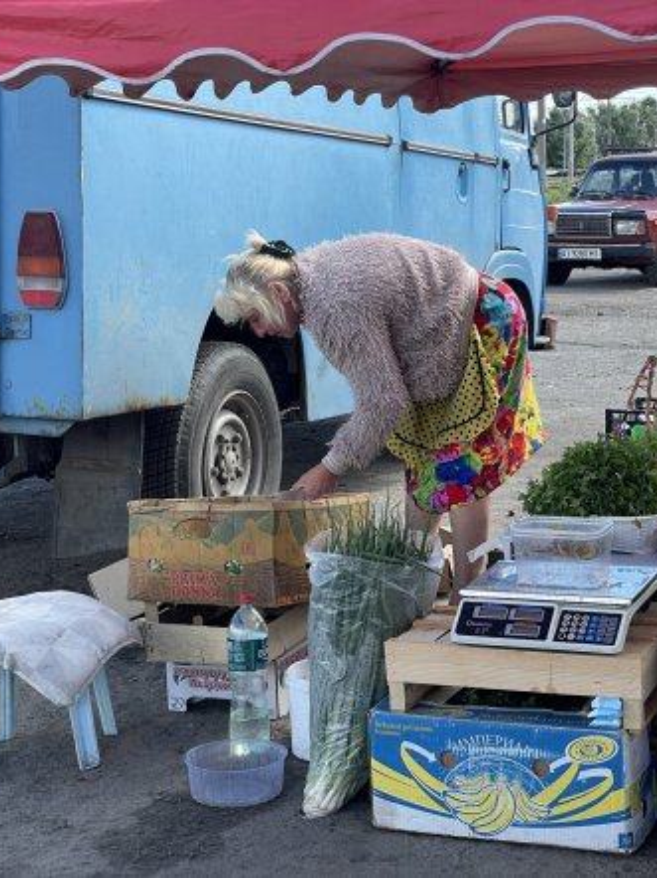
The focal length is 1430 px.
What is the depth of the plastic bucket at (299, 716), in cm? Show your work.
Edges: (297, 661), (299, 760)
Physical span ≈ 30.2 cm
Apparent span = √((299 - 297)² + (760 - 661)²) = 99 px
Distance from the camera = focal length × physical span / apparent span = 1430 × 30.2 / 99 = 436.2 cm
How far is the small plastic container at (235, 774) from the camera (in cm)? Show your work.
Edges: (186, 772), (285, 772)
Physical span ≈ 29.1 cm
Apparent span = 285 - 186 = 99 px
Distance from the camera = focal length × physical span / apparent span = 1430 × 29.1 / 99 = 420.3 cm
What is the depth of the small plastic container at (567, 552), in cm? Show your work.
Edges: (511, 551), (609, 551)
Physical span ≈ 30.4 cm
Apparent span = 609 - 511 = 98 px
Distance from the camera = focal length × physical span / apparent span = 1430 × 30.4 / 98 = 443.6 cm
